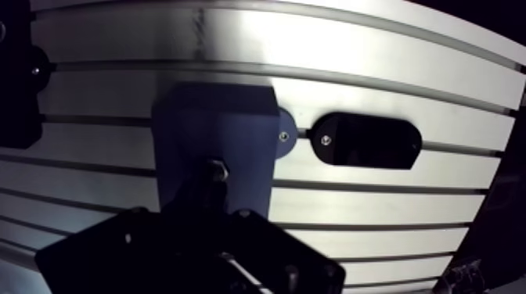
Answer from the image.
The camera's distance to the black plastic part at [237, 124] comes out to 0.17 m.
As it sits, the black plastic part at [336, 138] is 0.03 m tall.
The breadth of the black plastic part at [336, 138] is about 0.04 m.
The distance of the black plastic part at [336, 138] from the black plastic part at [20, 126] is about 0.30 m.
